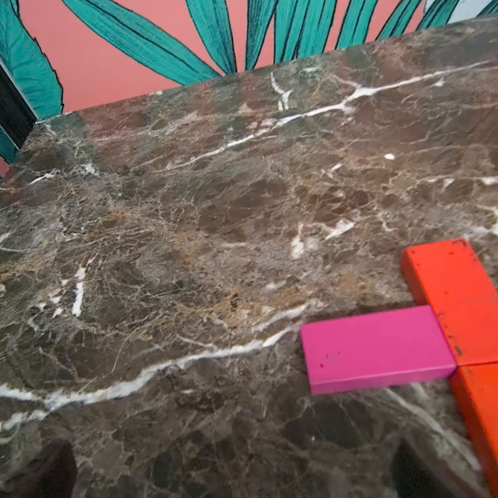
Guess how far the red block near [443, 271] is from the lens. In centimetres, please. 16.4 centimetres
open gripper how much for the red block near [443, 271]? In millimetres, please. 32 millimetres
